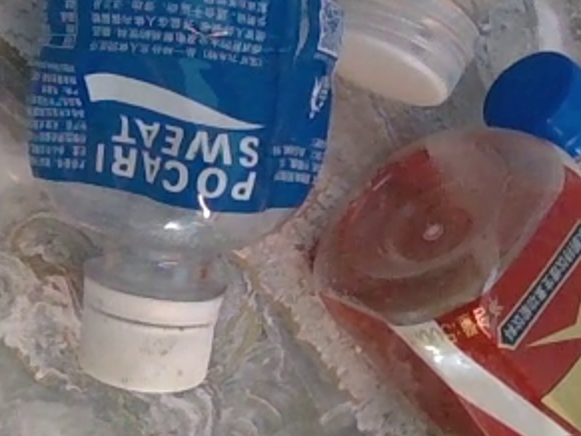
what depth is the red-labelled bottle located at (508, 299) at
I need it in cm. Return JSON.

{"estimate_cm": 19.0}

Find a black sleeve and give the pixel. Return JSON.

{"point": null}

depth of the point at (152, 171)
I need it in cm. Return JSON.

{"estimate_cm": 14.9}

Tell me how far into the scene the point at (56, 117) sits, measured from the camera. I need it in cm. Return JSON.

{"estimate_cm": 15.3}

